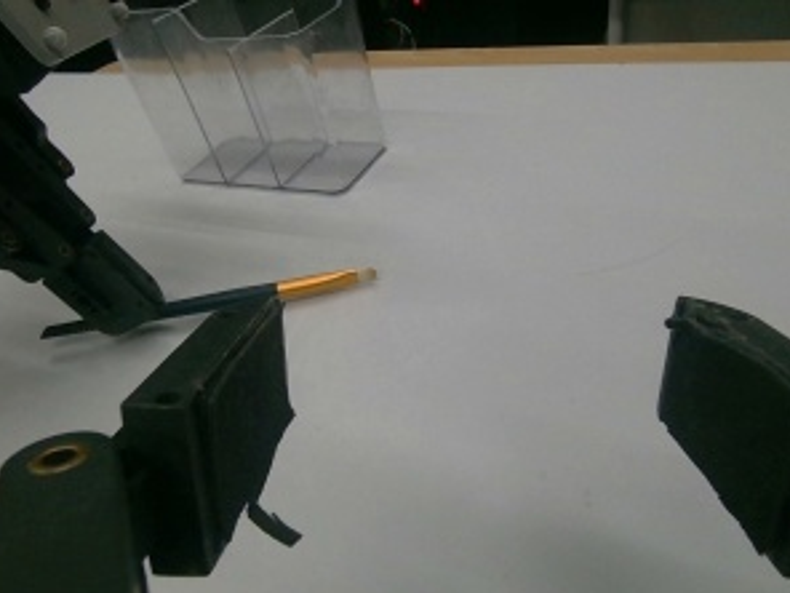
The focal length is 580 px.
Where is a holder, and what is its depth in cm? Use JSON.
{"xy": [265, 92], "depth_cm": 29.0}
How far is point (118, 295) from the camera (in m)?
0.239
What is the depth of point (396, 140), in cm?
36.1
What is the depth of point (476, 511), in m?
0.171
